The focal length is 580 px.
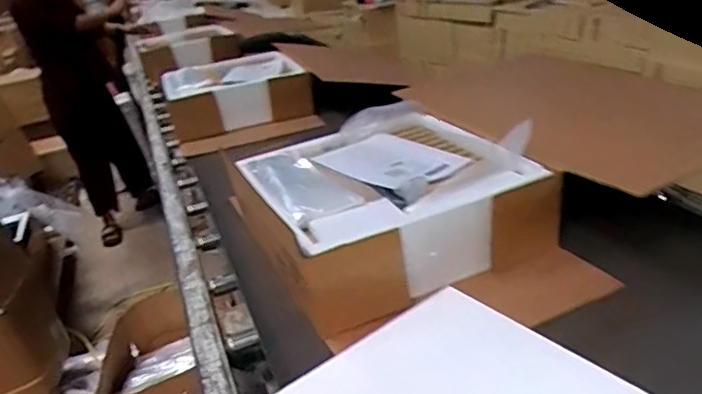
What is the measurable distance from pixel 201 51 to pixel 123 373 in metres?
1.574

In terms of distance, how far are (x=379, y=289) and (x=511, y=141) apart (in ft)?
1.249

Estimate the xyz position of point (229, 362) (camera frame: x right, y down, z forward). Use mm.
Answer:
(-199, 271, 946)

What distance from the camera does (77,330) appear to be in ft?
7.244

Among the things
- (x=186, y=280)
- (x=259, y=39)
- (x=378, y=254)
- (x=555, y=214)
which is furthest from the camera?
(x=259, y=39)

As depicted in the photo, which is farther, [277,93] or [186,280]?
[277,93]

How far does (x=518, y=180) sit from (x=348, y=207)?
0.301 m

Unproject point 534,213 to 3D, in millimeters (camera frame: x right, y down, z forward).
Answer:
(319, 29, 1005)

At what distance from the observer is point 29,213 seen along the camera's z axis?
6.625 ft

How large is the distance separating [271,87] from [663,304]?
1302 millimetres

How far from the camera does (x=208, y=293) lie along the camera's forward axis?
1.121 metres

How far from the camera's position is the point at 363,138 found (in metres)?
1.289

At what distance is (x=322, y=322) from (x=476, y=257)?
0.288 meters

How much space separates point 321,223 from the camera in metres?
0.989

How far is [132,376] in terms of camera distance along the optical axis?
1.577 m

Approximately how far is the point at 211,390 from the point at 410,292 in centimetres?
34.5

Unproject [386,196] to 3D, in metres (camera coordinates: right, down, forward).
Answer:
(0.064, -0.001, 1.036)

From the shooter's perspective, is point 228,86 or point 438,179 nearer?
point 438,179

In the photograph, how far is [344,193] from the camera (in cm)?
105.0

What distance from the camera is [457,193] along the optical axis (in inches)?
38.96

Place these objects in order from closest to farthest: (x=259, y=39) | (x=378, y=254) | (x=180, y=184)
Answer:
(x=378, y=254)
(x=180, y=184)
(x=259, y=39)

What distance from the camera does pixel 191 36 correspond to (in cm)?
253.6

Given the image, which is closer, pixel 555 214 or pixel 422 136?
pixel 555 214
